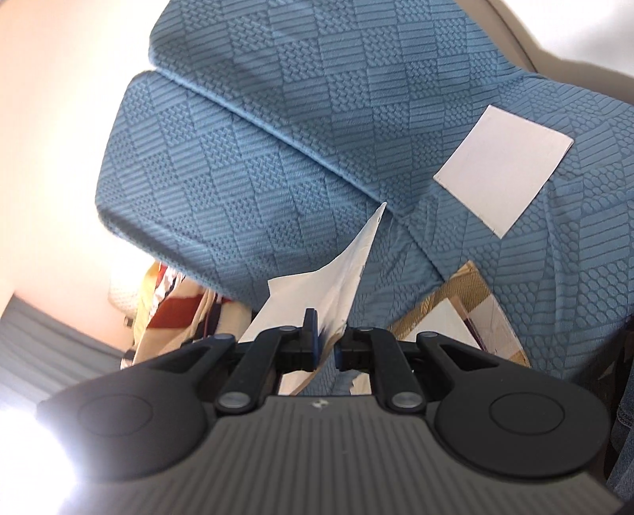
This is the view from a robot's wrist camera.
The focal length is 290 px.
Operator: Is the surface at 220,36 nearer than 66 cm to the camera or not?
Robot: Yep
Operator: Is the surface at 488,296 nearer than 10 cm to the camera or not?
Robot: Nope
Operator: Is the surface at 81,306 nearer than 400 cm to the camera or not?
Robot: Yep
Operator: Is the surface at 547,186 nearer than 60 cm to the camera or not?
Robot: Yep
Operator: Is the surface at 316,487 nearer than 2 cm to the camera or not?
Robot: Nope
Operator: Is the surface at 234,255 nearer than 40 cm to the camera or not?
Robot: Nope
